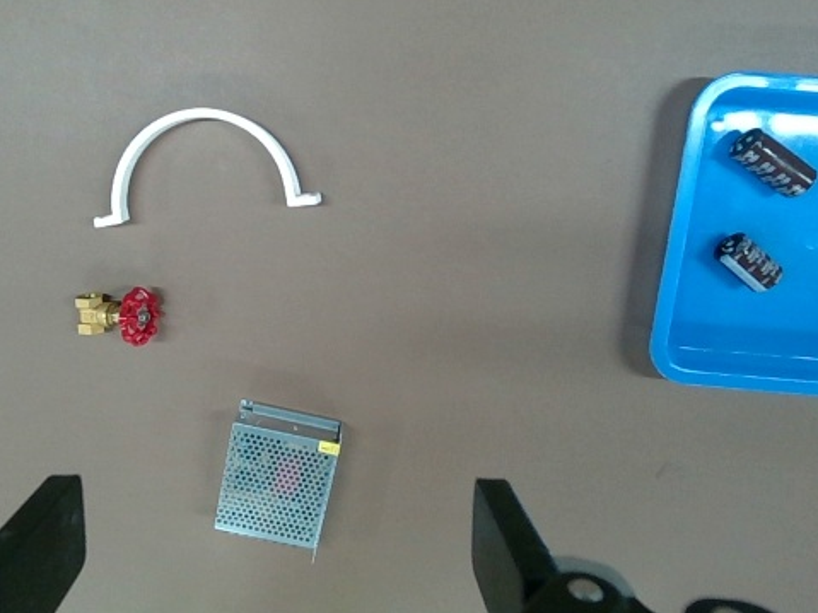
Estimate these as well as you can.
I'm about to grab the perforated metal box at (282, 453). How wide is it in m?
0.098 m.

How far does the white curved plastic clip at (202, 113) sit from the tray at (786, 338) in m?
0.552 m.

how far away is the electrolytic capacitor at (767, 159) from the perforated metal box at (282, 453)
I need it in m.
0.480 m.

Give me the longest visible dimension of the electrolytic capacitor at (767, 159). I need it in m.
0.070 m.

